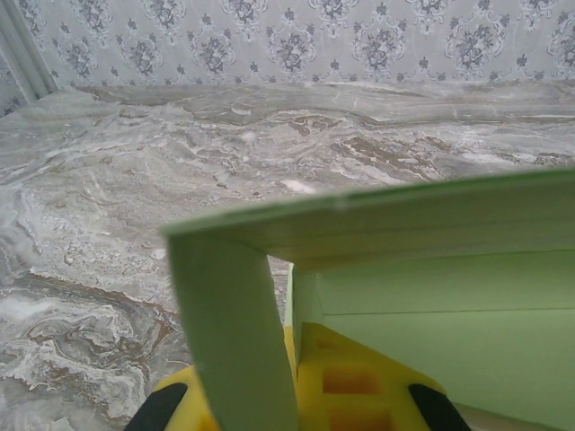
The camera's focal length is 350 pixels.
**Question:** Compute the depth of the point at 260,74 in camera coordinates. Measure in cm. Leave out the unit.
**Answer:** 50.9

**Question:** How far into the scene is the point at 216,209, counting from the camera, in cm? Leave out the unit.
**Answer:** 26.5

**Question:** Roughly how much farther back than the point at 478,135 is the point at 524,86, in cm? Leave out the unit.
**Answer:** 8.2

